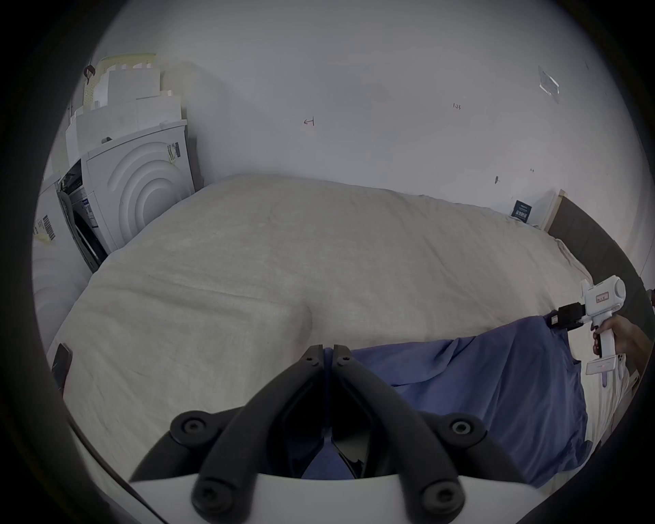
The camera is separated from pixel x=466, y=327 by 10.2 in.
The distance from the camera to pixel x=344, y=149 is 30.0 in.
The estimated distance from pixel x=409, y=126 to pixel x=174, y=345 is 39.8 in.
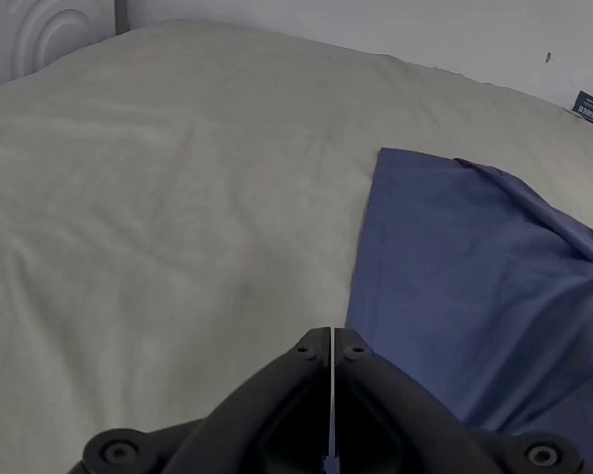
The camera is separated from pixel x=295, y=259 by 8.7 in.
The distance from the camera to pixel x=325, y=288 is 8.1 in.
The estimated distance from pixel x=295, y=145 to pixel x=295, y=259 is 5.9 in.
